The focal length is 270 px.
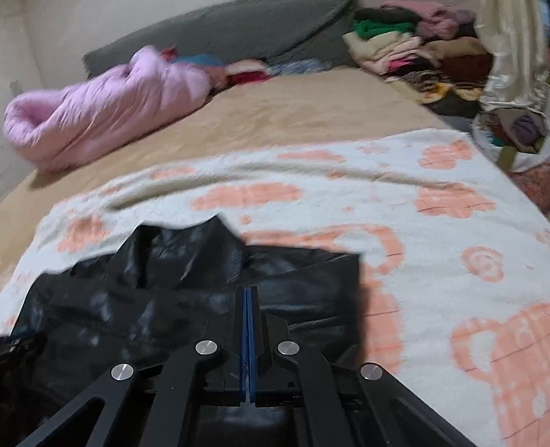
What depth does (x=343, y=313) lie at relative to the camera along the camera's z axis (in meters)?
0.204

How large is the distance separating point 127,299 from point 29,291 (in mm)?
216

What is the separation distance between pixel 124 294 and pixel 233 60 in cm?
178.8

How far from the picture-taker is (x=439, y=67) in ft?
3.528

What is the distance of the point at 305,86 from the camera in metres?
1.102

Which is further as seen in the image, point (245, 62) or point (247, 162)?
point (245, 62)

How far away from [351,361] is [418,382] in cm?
7.1

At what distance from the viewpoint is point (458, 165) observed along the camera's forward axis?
16.47 inches

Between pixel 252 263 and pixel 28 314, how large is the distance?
333mm

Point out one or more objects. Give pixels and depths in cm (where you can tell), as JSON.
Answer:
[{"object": "jacket", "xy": [161, 290]}, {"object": "rolled pink quilt", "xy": [105, 108], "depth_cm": 73.0}, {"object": "blanket", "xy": [421, 247], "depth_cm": 29.2}]

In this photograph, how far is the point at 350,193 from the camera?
399 millimetres

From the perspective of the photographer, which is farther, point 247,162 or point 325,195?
point 247,162

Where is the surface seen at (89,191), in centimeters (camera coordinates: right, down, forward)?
(-49.7, -9.1, 59.2)

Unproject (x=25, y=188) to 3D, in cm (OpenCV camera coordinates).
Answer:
(-117.0, -17.9, 84.2)

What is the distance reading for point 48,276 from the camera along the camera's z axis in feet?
0.925

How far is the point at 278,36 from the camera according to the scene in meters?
1.482

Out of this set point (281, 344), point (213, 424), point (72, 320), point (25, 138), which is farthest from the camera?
point (25, 138)

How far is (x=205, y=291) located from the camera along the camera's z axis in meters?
0.237
